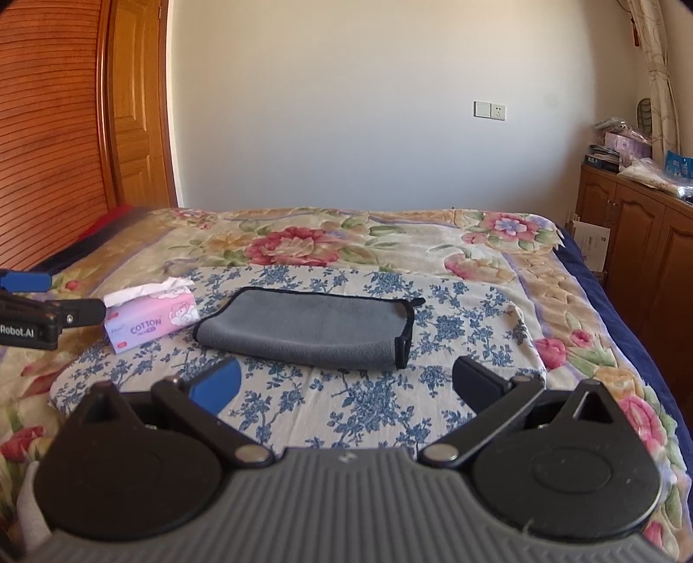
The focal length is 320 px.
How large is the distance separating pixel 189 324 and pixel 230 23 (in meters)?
1.910

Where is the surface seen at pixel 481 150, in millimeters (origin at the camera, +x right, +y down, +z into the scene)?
(711, -712, 1502)

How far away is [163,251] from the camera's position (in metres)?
0.799

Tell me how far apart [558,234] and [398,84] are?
3.730 feet

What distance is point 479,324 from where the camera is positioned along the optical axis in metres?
0.475

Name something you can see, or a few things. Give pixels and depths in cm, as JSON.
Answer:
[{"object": "floral bedspread", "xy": [303, 243], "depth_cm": 85.4}, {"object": "blue-flowered pillow", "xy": [360, 399], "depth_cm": 34.6}, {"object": "pink tissue box", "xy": [150, 321], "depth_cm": 41.9}]

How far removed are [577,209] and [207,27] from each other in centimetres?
249.6

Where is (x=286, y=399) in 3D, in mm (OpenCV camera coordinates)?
(-70, 132, 346)

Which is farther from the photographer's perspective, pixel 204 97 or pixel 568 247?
pixel 204 97

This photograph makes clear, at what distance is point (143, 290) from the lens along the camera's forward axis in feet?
1.330

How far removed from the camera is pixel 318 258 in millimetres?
768

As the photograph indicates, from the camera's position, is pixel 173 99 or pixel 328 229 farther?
pixel 173 99

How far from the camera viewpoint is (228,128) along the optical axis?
5.574ft

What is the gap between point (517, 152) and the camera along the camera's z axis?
145.7 centimetres

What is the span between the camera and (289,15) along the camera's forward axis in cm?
130.7

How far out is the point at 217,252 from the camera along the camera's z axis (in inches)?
32.28

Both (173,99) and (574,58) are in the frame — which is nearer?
(574,58)

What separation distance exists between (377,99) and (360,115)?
0.129 meters
